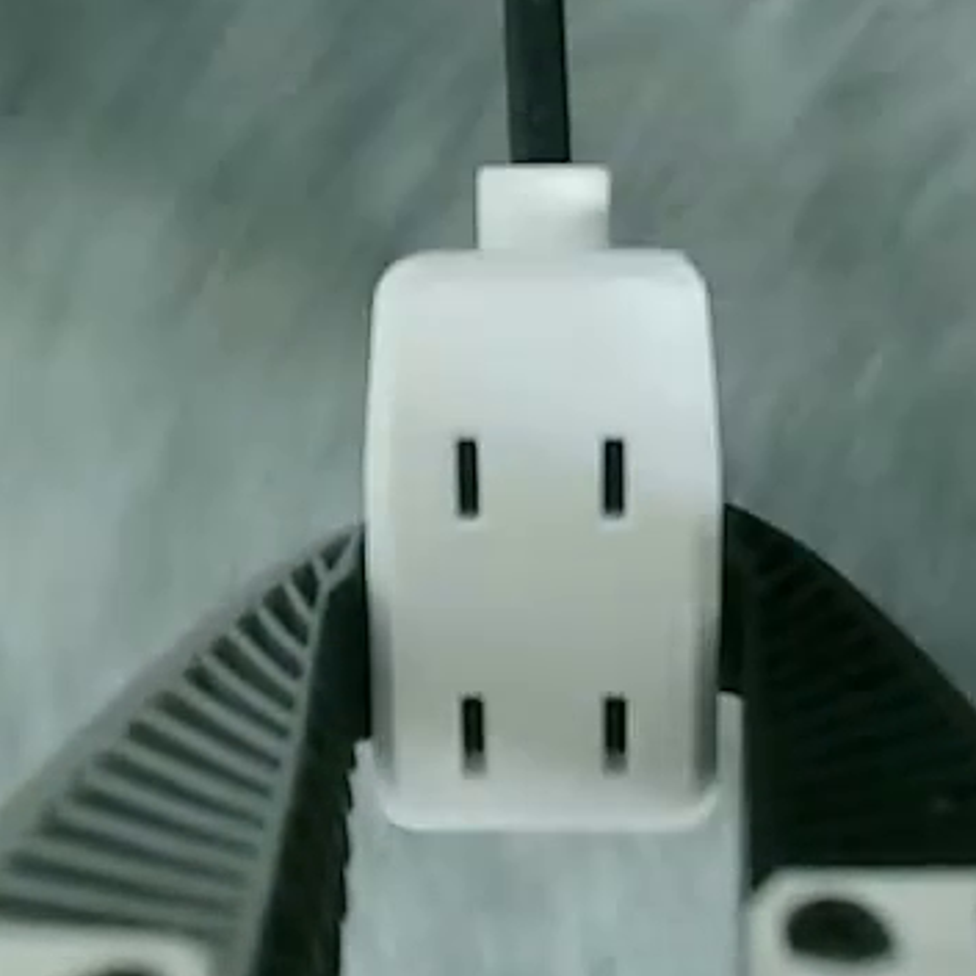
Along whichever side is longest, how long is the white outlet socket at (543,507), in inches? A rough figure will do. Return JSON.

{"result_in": 2}

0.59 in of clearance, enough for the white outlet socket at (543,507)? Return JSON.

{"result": false}

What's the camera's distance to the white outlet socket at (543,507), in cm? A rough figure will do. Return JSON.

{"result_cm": 11}

